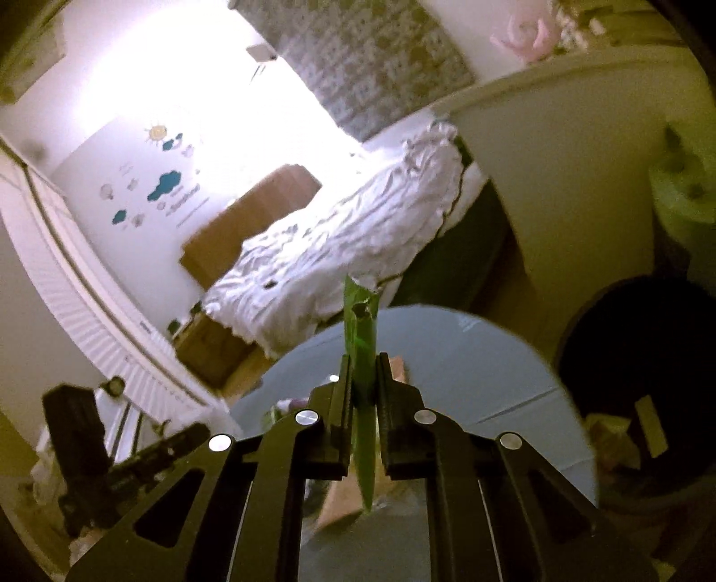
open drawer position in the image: No open drawer in view
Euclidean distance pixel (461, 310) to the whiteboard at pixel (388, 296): Can't see any whiteboard
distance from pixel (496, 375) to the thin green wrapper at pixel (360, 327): 0.19 m
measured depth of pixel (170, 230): 2.06 m
